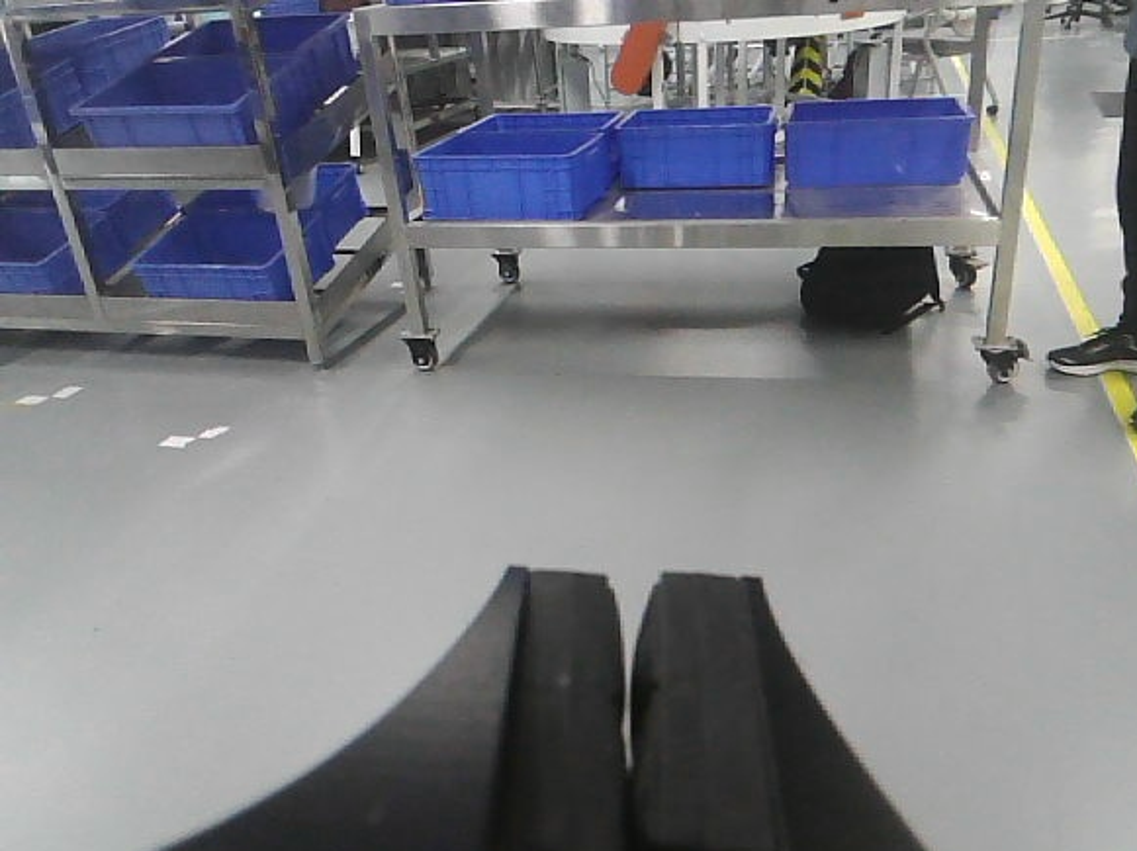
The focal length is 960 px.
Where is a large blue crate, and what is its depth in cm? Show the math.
Position in the image: (858, 141)
Opposite edges: (787, 144), (967, 141)
Size in pixels = √((967 − 787)² + (144 − 141)²) = 180 px
Actual size ≈ 42.2 cm
Depth = focal length × actual size / size in pixels = 960 × 42.2 / 180 = 225.1 cm
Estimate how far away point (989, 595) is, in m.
1.529
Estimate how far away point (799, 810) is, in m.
0.076
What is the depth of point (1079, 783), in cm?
120.3
